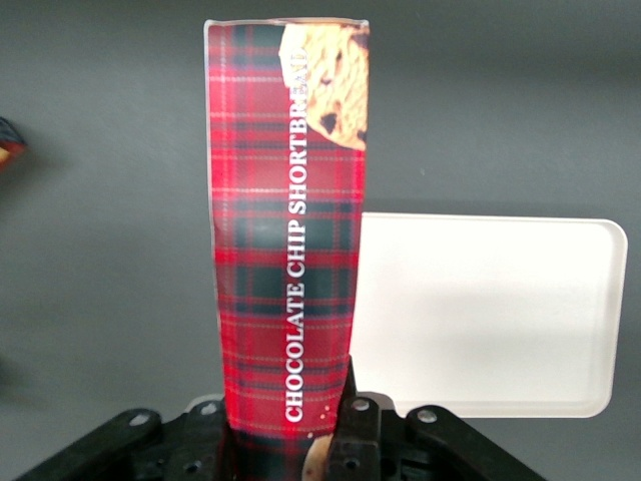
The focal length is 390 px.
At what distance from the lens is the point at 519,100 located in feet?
1.529

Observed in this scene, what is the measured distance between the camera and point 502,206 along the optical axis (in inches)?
18.96

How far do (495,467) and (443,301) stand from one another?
0.418 m

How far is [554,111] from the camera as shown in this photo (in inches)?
18.42

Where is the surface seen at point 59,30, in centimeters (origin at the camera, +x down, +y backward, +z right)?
(-24.4, -44.0, -30.0)

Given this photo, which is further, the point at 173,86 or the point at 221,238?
the point at 173,86

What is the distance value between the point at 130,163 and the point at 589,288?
23.12 inches

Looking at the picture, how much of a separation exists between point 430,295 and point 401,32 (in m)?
0.317

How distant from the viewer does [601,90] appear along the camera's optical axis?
464 millimetres

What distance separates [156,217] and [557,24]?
0.530 m

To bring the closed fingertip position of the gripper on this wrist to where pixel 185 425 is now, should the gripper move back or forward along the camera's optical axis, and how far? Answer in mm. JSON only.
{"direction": "back", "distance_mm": 54}

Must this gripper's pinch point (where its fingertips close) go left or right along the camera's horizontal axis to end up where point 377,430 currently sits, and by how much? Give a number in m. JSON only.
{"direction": "right", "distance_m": 0.026}

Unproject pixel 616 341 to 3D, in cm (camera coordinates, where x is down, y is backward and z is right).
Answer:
(12.1, -49.2, 37.3)

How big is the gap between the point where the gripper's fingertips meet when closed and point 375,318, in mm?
339

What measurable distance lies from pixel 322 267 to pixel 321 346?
1.9 cm

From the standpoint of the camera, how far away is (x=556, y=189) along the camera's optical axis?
480 millimetres

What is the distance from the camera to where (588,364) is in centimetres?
49.5

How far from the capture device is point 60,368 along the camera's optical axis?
0.485m

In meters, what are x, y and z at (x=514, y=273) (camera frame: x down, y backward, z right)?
(0.034, -0.486, 0.240)

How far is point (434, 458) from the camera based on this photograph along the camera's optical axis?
98 millimetres

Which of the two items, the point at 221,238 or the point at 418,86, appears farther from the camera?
the point at 418,86

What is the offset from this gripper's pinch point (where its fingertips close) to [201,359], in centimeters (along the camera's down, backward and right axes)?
(9.1, -32.7, -14.2)

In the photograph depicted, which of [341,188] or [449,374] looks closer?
[341,188]

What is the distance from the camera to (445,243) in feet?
1.580

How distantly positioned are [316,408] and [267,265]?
0.124 feet
